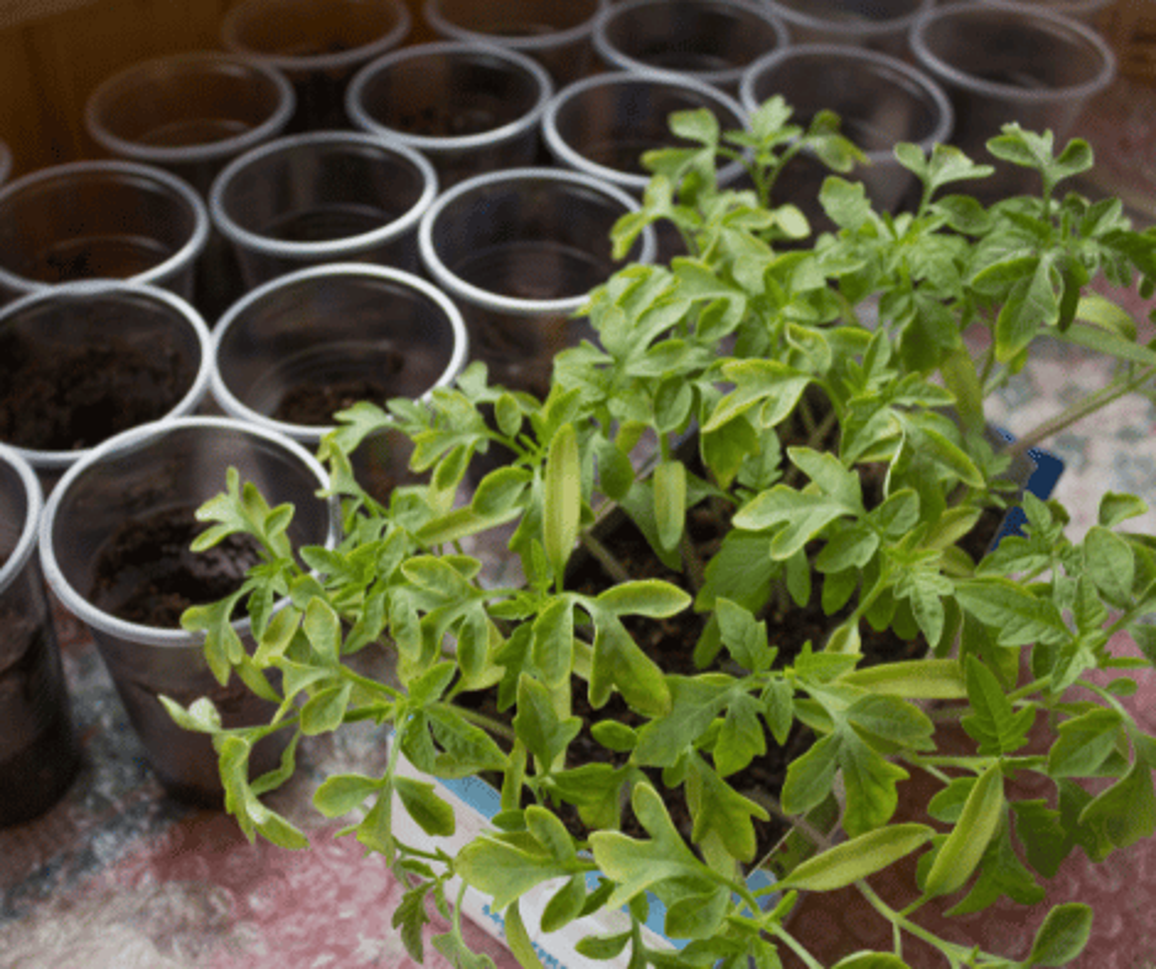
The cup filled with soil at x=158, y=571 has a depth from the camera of 47.8 cm.
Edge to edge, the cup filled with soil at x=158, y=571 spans 7.8 cm.
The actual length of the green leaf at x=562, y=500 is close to 3.3 cm.
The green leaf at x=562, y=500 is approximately 0.8 cm in width.
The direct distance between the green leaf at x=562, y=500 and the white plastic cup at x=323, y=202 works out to 27.4 cm.
